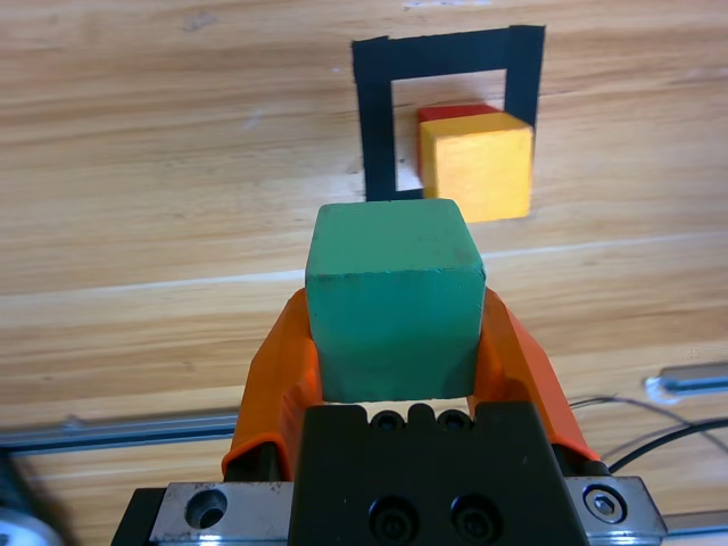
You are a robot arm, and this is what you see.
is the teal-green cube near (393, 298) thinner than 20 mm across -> No.
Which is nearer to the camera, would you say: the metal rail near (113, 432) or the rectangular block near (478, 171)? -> rectangular block
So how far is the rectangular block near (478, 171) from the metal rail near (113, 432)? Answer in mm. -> 321
